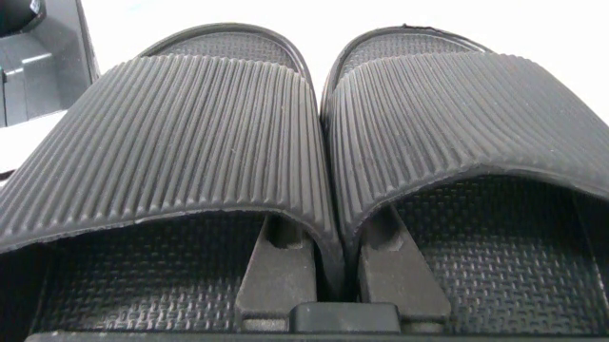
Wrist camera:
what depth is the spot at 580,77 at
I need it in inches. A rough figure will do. 12 in
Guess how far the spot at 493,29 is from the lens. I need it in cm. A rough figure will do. 34 cm
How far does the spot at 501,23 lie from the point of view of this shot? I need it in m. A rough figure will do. 0.35 m
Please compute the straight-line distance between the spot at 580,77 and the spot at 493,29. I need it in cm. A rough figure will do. 10 cm
